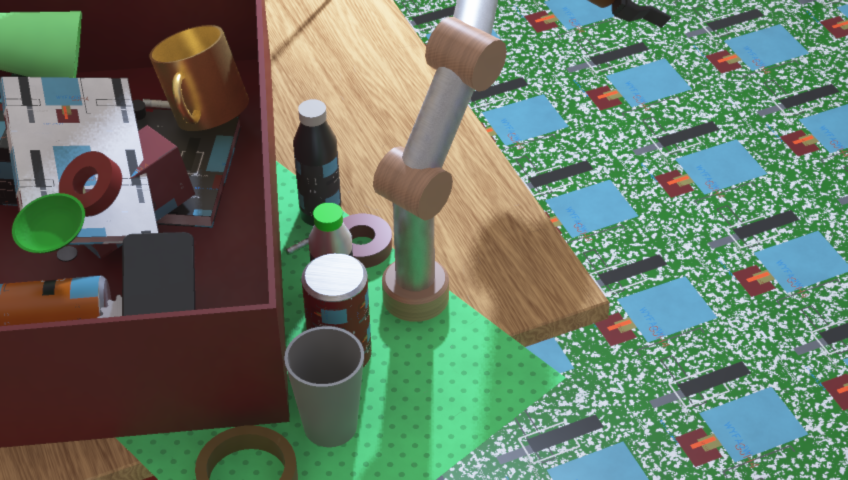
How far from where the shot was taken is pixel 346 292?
1.534m

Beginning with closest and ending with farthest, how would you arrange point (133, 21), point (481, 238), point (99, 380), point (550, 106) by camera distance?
1. point (99, 380)
2. point (481, 238)
3. point (133, 21)
4. point (550, 106)

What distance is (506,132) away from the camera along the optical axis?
2.859 m

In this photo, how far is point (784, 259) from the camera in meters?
2.617

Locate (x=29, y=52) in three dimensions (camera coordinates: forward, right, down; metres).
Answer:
(1.781, -0.452, -0.215)

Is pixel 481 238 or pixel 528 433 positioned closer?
pixel 481 238

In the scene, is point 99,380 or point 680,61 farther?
point 680,61

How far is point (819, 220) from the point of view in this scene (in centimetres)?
268.3

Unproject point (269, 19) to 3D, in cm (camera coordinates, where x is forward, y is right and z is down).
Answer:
(205.7, -20.4, -29.2)

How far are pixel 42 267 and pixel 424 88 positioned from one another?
1.729 feet

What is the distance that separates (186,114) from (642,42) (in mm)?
1464

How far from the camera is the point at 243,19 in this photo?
6.385 ft

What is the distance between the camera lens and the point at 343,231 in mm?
1623

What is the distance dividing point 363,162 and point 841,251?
3.622 feet

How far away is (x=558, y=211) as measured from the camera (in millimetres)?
2708

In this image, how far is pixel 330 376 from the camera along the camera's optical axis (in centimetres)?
155.9

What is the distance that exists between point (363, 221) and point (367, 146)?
0.496 ft

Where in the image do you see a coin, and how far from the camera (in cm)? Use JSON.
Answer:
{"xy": [67, 254], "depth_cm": 174.3}
